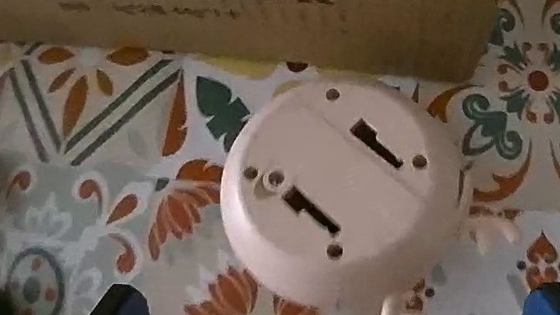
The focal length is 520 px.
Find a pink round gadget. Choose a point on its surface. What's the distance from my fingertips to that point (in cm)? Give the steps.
Where the fingertips would meet: pixel (340, 293), depth ≈ 12.9 cm
Pink round gadget: pixel (336, 194), depth ≈ 14.0 cm
Ahead = object depth − fingertip depth = 14.0 − 12.9 = 1.1 cm
Right of the fingertips ≈ -0.1 cm
Down from the fingertips ≈ -2.5 cm
Total distance = √(ahead² + right² + down²) = √(1.1² + (-0.1)² + (-2.5)²) = 2.7 cm
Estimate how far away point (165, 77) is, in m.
0.197
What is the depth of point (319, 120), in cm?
15.0
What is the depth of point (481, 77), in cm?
18.9
